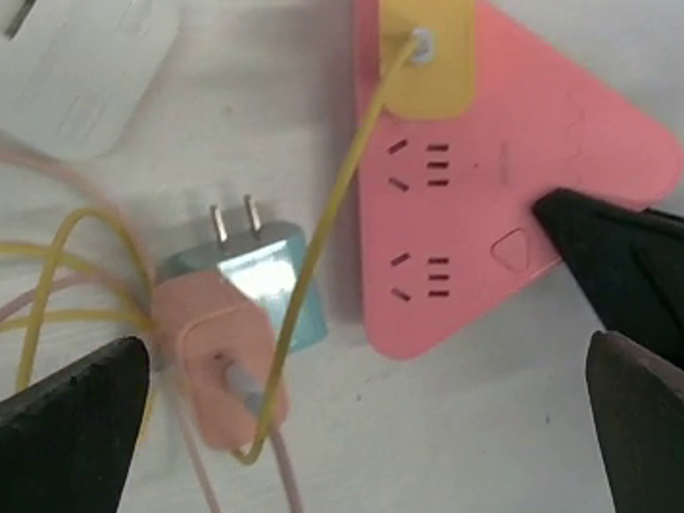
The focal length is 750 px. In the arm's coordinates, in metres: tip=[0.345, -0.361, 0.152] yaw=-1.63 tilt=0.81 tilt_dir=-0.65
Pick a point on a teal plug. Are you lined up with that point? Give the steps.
Teal plug: at (258, 262)
Going straight down, the gripper lands at: (186, 223)
Gap right in the image ≈ 0.018 m
Gap up in the image ≈ -0.012 m
Image right, in the arm's axes = (cos(yaw), sin(yaw)) = (cos(-1.63), sin(-1.63)) = (-0.059, -0.998)
Image up, in the arm's axes = (-sin(yaw), cos(yaw)) = (0.998, -0.059)
Move = gap right · image right + gap up · image up = 0.018 · (-0.059, -0.998) + (-0.012) · (0.998, -0.059) = (-0.013, -0.017) m
New position = tip + move = (0.345, -0.361) + (-0.013, -0.017) = (0.332, -0.378) m
Distance to move = √((-0.013)² + (-0.017)²) = 0.021 m
Lined up (within 0.02 m)? 0.021 ≥ 0.02, so no
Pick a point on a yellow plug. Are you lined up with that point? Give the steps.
Yellow plug: at (425, 4)
Going straight down, the gripper lands at: (186, 223)
Gap right in the image ≈ 0.051 m
Gap up in the image ≈ 0.071 m
Image right, in the arm's axes = (cos(yaw), sin(yaw)) = (cos(-1.63), sin(-1.63)) = (-0.059, -0.998)
Image up, in the arm's axes = (-sin(yaw), cos(yaw)) = (0.998, -0.059)
Move = gap right · image right + gap up · image up = 0.051 · (-0.059, -0.998) + 0.071 · (0.998, -0.059) = (0.068, -0.055) m
New position = tip + move = (0.345, -0.361) + (0.068, -0.055) = (0.413, -0.416) m
Distance to move = √(0.068² + (-0.055)²) = 0.087 m
Lined up (within 0.02 m)? 0.087 ≥ 0.02, so no
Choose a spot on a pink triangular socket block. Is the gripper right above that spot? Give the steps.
Pink triangular socket block: at (450, 239)
Going straight down, the gripper lands at: (186, 223)
Gap right in the image ≈ 0.084 m
Gap up in the image ≈ -0.007 m
Image right, in the arm's axes = (cos(yaw), sin(yaw)) = (cos(-1.63), sin(-1.63)) = (-0.059, -0.998)
Image up, in the arm's axes = (-sin(yaw), cos(yaw)) = (0.998, -0.059)
Move = gap right · image right + gap up · image up = 0.084 · (-0.059, -0.998) + (-0.007) · (0.998, -0.059) = (-0.012, -0.083) m
New position = tip + move = (0.345, -0.361) + (-0.012, -0.083) = (0.333, -0.444) m
Distance to move = √((-0.012)² + (-0.083)²) = 0.084 m
Lined up (within 0.02 m)? 0.084 ≥ 0.02, so no
